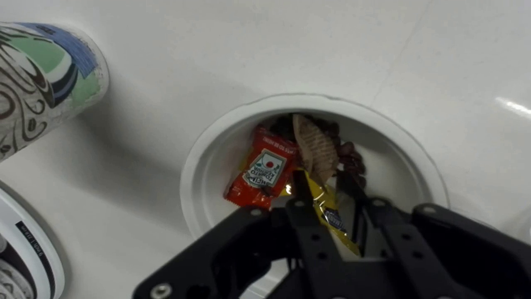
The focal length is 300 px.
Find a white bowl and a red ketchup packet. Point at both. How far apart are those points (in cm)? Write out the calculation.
White bowl: at (404, 180), depth: about 17.5 cm
Red ketchup packet: at (260, 181), depth: about 19.7 cm
Offset across the image: about 8.3 cm
Depth offset = 19.7 - 17.5 = 2.2 cm
Total distance = sqrt(offset across the image^2 + depth offset^2) = sqrt(8.3^2 + 2.2^2) = 8.6 cm
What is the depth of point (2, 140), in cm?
15.1
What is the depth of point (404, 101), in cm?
17.8
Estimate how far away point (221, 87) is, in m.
0.20
